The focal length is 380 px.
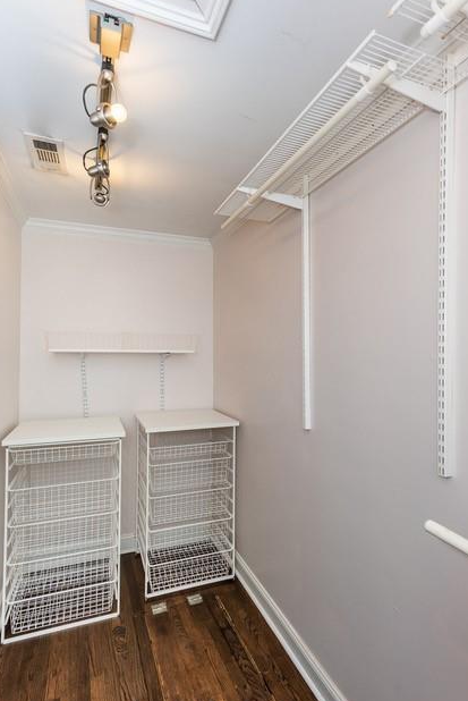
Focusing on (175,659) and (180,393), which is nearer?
(175,659)

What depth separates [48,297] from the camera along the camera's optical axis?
8.65ft

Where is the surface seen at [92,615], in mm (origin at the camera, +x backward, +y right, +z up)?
(-2126, -794, -1484)

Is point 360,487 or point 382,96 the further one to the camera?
point 360,487

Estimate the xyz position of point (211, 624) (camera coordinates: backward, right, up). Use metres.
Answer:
(-2.06, -0.12, -1.49)

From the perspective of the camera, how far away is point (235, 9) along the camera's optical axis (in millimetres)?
1023

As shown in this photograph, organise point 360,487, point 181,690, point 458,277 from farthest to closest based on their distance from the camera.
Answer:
point 181,690 > point 360,487 > point 458,277

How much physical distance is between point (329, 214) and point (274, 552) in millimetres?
1722

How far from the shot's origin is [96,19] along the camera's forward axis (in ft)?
3.43

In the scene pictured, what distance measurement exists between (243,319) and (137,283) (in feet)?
3.05

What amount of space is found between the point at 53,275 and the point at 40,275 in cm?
8

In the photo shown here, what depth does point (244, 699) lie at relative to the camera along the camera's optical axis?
1.61 meters

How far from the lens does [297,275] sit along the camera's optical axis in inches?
73.1

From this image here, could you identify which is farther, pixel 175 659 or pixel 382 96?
pixel 175 659

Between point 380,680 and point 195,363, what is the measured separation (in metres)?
2.17

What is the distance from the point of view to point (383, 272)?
1303 mm

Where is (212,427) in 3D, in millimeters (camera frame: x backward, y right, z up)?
(-2420, -137, -488)

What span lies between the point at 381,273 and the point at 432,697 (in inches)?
51.0

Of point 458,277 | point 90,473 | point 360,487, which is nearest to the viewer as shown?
point 458,277

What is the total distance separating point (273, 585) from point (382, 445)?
1.24 meters

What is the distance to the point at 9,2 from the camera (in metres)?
1.01

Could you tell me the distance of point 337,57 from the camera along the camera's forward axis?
3.90ft

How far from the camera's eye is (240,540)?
2.47 m
